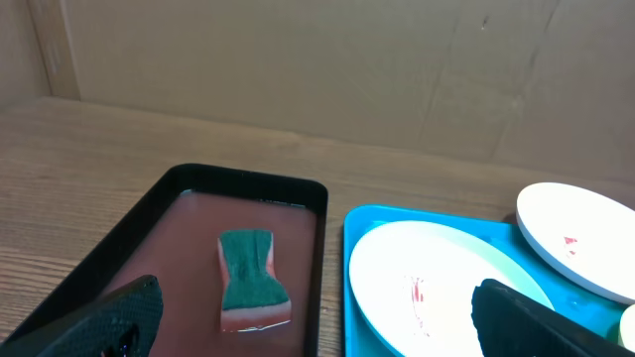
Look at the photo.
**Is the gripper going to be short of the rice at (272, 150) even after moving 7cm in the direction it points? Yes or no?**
Not in the image.

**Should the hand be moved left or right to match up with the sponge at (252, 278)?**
left

